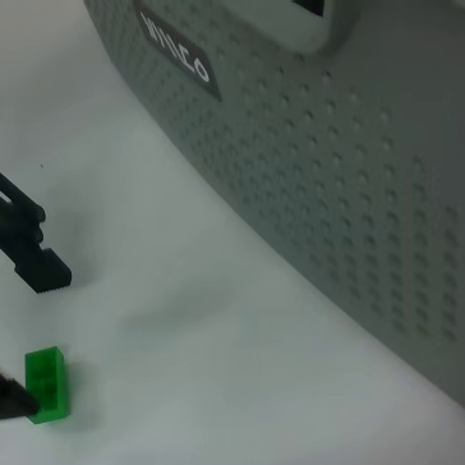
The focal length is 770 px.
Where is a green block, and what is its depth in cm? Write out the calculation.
Location: (47, 385)
Opposite edges: (43, 349), (51, 421)
Size in the image = √((51 - 43)² + (421 - 349)²) = 72 px
Real size ≈ 3.3 cm
Distance from the camera = focal length × real size / size in the image = 770 × 3.3 / 72 = 35.3 cm
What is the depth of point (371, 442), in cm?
28.6
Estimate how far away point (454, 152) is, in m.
0.17
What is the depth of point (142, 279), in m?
0.36
